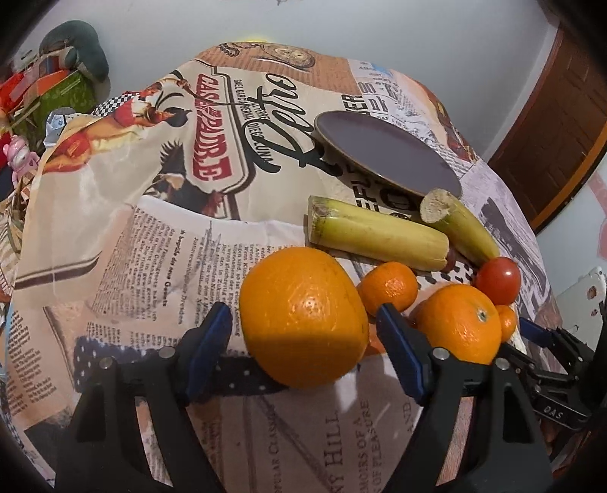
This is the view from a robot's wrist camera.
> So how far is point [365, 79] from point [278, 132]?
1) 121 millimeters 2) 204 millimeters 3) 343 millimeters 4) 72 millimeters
3
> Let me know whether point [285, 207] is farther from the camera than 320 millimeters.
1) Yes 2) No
2
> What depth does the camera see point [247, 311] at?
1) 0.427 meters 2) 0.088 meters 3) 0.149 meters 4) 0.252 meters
2
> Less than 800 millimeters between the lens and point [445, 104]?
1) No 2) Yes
1
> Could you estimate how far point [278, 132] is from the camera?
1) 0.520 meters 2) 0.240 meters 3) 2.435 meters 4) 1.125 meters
2
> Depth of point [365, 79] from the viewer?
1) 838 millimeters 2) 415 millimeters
2
